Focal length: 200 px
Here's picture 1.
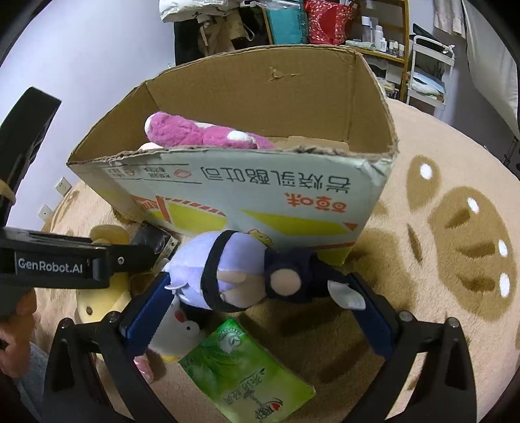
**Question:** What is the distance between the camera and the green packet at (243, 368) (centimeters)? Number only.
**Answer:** 9.2

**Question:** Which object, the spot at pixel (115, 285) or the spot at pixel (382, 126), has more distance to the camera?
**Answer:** spot at pixel (115, 285)

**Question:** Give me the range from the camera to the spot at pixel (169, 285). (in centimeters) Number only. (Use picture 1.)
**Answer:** 9.8

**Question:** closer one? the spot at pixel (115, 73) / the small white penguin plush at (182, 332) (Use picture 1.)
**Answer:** small white penguin plush at (182, 332)

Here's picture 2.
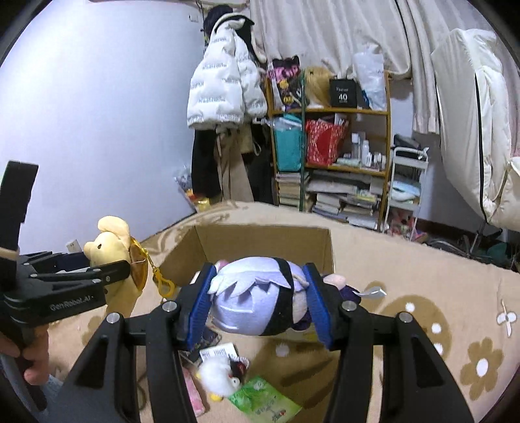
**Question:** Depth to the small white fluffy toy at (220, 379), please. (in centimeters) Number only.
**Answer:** 17.9

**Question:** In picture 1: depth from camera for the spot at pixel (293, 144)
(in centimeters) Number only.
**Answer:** 21.0

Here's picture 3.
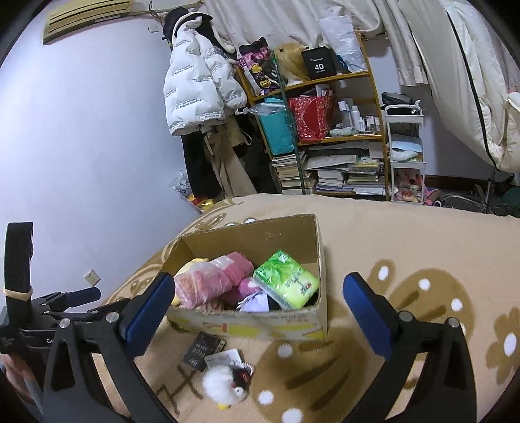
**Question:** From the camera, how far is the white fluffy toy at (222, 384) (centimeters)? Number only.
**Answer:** 17.9

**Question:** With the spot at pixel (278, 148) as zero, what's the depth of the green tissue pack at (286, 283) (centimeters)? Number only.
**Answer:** -85.7

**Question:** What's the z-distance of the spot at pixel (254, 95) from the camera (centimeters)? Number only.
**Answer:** 99.3

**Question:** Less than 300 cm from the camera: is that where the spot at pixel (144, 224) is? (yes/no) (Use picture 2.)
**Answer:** Yes.

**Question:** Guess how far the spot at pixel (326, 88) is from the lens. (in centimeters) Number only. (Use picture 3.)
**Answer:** 84.1

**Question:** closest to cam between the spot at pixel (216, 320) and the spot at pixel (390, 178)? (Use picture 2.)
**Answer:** spot at pixel (216, 320)

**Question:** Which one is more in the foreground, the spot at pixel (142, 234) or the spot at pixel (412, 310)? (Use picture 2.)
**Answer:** spot at pixel (412, 310)

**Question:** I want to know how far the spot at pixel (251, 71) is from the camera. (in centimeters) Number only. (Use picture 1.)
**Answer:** 16.1

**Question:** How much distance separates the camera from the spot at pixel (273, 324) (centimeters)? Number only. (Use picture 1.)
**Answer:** 12.8

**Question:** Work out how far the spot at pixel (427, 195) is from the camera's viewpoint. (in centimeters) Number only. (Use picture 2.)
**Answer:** 95.5

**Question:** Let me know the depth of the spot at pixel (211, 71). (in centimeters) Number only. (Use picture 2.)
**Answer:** 81.4

